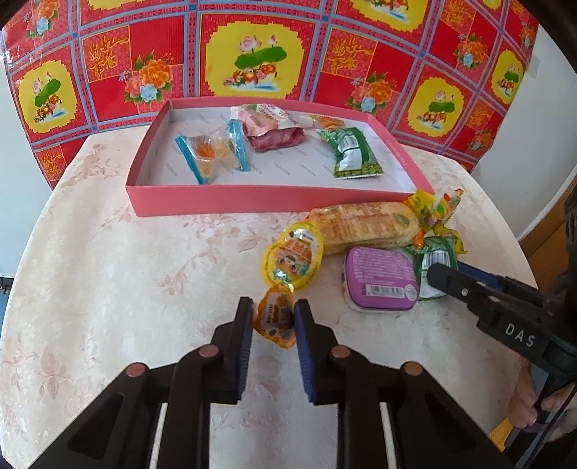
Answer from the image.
Which one is farther, camera-wise: the purple tub seen at (378, 283) or the red patterned cloth seen at (257, 57)? Answer in JSON.
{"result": "red patterned cloth"}
From where the camera stands, is the yellow jelly cup seen at (292, 259) or the pink box seen at (272, 198) closer? Answer in JSON.
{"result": "yellow jelly cup"}
Which lies at a shorter distance from the camera: the round table seen at (104, 288) or the spot at (341, 370)? Answer in JSON.
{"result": "spot at (341, 370)"}
If I'm looking through this camera, how far away is the orange jelly cup seen at (276, 320) in inches? A rough figure will do. Answer in JSON.
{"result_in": 4}
Which lies at a shorter distance from the camera: the spot at (282, 311) or the spot at (386, 168)? Answer in JSON.
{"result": "spot at (282, 311)"}
